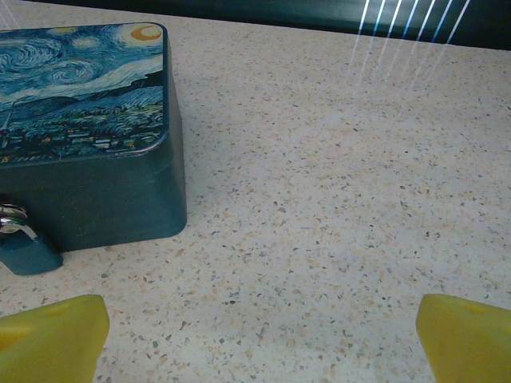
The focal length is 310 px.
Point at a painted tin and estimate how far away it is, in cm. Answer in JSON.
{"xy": [88, 120], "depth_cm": 14.6}
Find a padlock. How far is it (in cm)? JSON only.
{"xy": [24, 250], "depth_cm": 16.0}
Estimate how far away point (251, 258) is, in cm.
18.7
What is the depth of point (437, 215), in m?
0.210
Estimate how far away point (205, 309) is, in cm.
16.7
